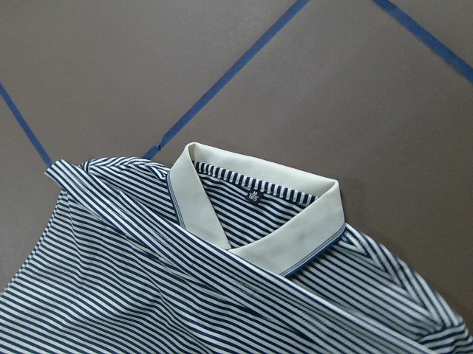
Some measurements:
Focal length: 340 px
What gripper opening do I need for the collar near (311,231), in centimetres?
9.6 centimetres

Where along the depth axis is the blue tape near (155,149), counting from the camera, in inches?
15.3 inches

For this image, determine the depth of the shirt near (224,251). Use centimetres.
32.7 centimetres

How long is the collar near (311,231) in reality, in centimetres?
17.7 centimetres

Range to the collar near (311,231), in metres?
0.314 metres

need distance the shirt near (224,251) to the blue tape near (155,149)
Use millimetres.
144 millimetres

